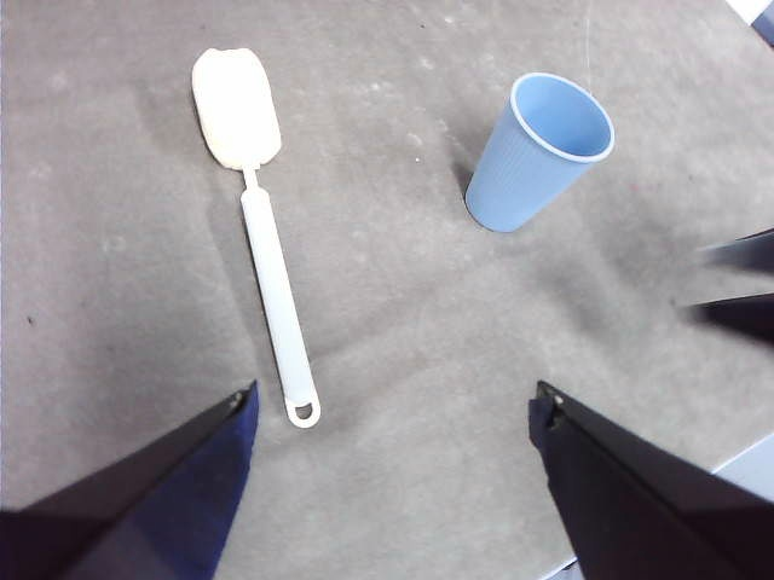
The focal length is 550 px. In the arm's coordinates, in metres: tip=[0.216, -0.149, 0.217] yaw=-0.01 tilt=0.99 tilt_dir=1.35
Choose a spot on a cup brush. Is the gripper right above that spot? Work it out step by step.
Cup brush: pixel (261, 216)
Where the gripper would land: (285, 549)
Gap right in the picture ≈ -0.041 m
Gap up in the picture ≈ 0.198 m
Picture right, in the arm's axes = (cos(yaw), sin(yaw)) = (cos(-0.01), sin(-0.01)) = (1.000, -0.010)
Picture up, in the arm's axes = (-sin(yaw), cos(yaw)) = (0.010, 1.000)
Move = gap right × picture right + gap up × picture up = -0.041 × (1.000, -0.010) + 0.198 × (0.010, 1.000) = (-0.039, 0.198) m
Goal = tip + move = (0.216, -0.149) + (-0.039, 0.198) = (0.177, 0.049) m
Distance to move = √((-0.039)² + 0.198²) = 0.202 m
Lined up (within 0.02 m)? 0.202 ≥ 0.02, so no
